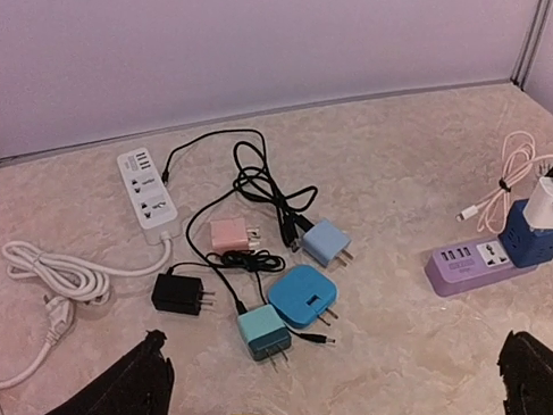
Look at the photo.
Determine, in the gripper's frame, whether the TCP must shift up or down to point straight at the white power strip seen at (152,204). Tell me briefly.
Move the gripper down.
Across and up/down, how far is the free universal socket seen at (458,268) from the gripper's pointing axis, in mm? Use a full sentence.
Move the gripper 146 millimetres to the right and 208 millimetres down.
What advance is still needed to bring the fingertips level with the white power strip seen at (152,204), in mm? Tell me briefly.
I'd say 336 millimetres.
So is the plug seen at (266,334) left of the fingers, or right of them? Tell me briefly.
left
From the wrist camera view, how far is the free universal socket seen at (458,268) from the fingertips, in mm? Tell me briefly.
Distance is 371 millimetres.
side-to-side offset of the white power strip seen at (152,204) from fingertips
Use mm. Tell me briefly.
220 millimetres to the left, more or less.
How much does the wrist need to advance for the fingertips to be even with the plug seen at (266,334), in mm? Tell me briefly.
Around 186 millimetres to go.
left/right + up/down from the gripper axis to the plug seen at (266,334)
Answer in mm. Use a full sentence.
Move the gripper 60 millimetres to the left and 214 millimetres down.
